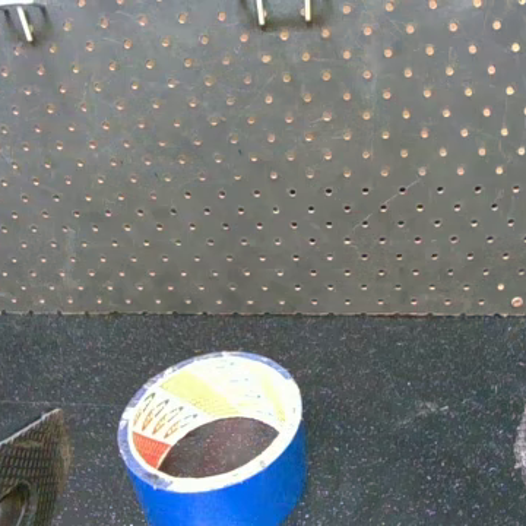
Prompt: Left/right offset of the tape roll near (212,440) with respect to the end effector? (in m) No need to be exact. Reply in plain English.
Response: For the fingers to line up with the tape roll near (212,440), the hand should shift 0.05 meters to the left.

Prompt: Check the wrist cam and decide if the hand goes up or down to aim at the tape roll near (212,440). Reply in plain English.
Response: Per the wrist feed, pointing the jaws at the tape roll near (212,440) needs a move down.

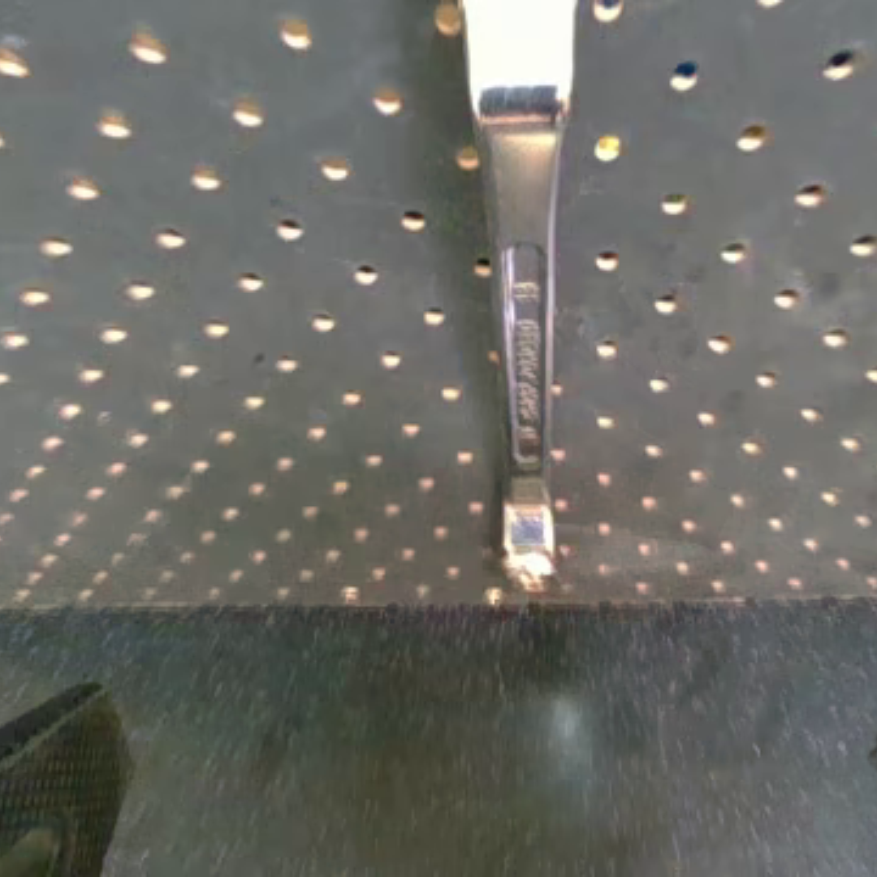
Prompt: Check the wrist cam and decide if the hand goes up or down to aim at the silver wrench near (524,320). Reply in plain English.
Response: Per the wrist feed, pointing the jaws at the silver wrench near (524,320) needs a move up.

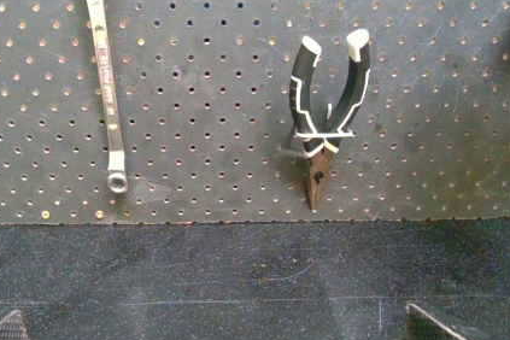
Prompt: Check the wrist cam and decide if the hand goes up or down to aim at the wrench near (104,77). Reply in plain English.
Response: Per the wrist feed, pointing the jaws at the wrench near (104,77) needs a move up.

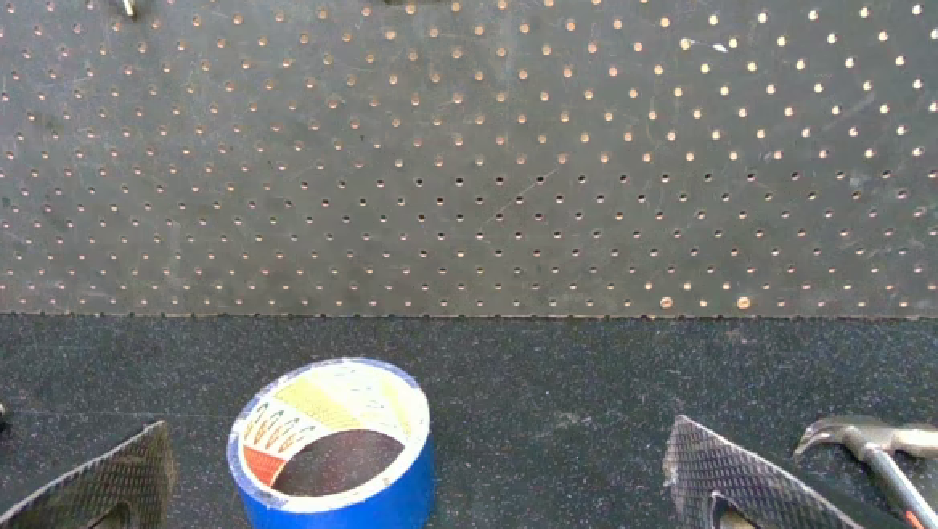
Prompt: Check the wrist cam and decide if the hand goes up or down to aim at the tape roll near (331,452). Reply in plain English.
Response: Per the wrist feed, pointing the jaws at the tape roll near (331,452) needs a move down.

